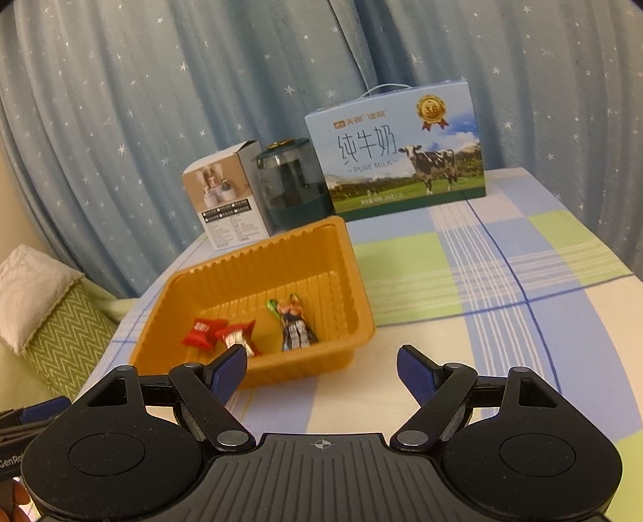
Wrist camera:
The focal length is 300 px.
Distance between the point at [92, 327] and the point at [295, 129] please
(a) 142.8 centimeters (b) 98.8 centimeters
b
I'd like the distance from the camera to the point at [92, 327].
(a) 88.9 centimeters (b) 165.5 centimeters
a
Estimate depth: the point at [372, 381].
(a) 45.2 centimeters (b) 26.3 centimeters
b
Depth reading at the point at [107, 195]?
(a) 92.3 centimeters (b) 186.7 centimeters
a
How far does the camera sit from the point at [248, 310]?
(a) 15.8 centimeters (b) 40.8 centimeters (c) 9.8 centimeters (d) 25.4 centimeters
b
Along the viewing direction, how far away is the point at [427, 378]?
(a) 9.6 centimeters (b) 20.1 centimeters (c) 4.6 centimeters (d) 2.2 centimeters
a
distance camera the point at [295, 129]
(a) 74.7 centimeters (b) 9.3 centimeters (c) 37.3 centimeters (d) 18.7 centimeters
a
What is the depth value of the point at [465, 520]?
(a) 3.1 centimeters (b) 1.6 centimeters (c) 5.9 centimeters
a
